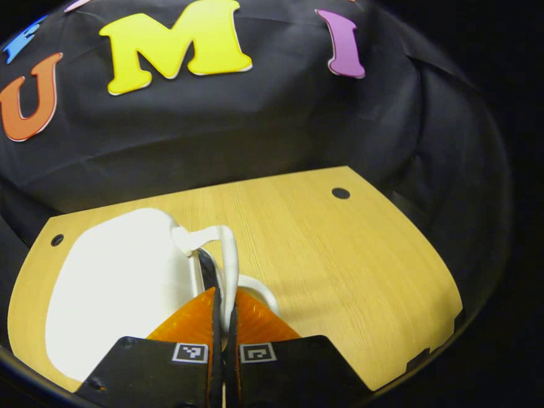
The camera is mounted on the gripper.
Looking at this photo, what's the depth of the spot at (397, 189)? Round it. roughly 75 cm
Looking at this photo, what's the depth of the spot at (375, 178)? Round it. roughly 71 cm
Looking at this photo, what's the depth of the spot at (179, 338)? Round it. roughly 6 cm
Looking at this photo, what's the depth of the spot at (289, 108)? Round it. roughly 45 cm
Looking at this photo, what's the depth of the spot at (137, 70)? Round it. roughly 26 cm
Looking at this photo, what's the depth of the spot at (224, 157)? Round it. roughly 49 cm
